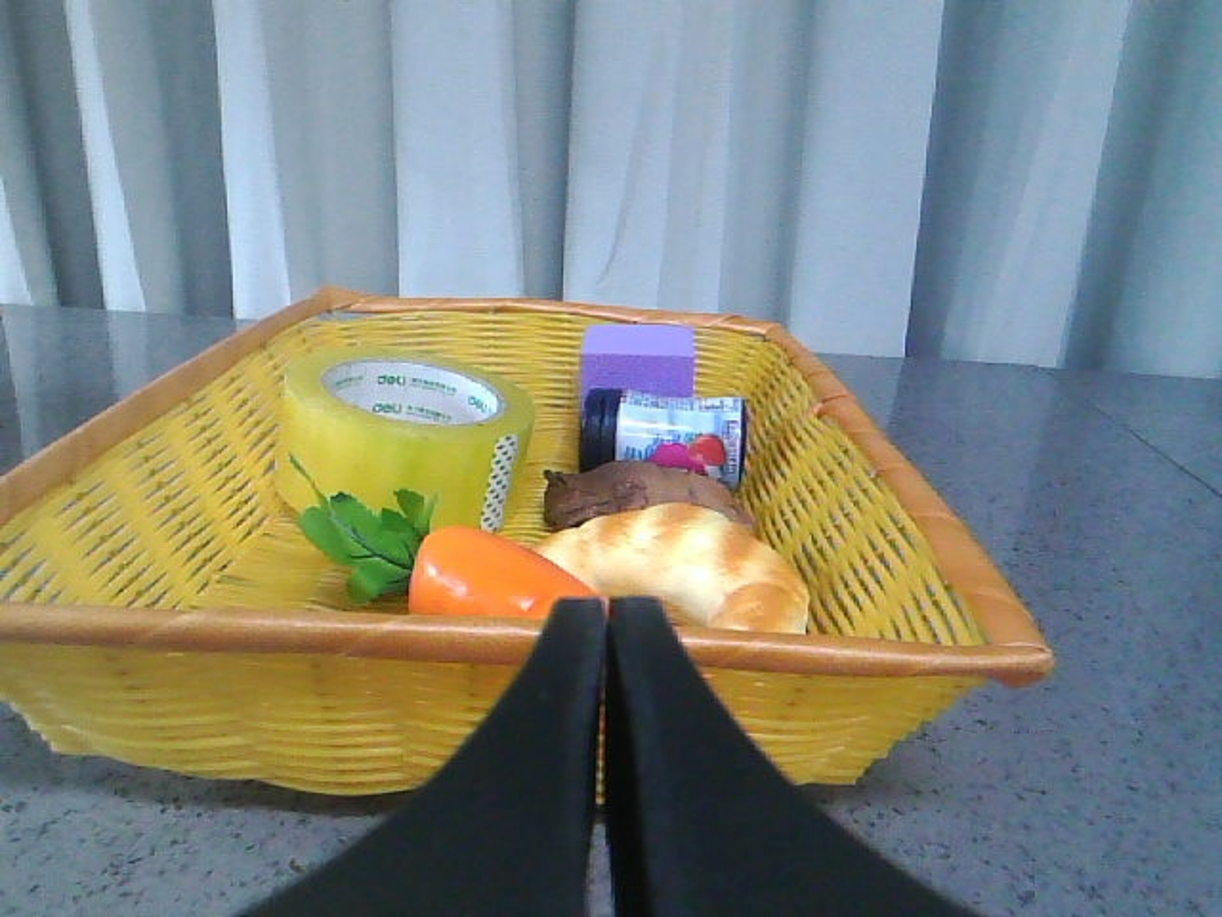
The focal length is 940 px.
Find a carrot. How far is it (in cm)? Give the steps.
Pixel: (497, 572)
Edge pixels: (414, 569), (578, 579)
Apparent size = sqrt((578 - 414)**2 + (579 - 569)**2) = 164 px
Actual size ~ 5.3 cm
Distance from the camera = focal length * actual size / apparent size = 940 * 5.3 / 164 = 30.4 cm
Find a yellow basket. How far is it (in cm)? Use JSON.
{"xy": [189, 627], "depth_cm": 19.5}
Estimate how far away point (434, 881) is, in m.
0.059
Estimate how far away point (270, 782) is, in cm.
24.3
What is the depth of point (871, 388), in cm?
65.2
